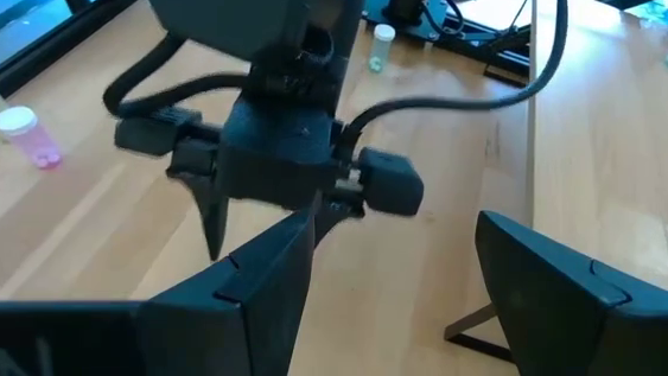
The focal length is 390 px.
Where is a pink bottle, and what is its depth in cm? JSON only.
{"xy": [16, 120], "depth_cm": 32.8}
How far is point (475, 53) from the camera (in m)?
0.596
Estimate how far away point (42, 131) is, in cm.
35.0
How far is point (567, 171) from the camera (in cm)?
29.0
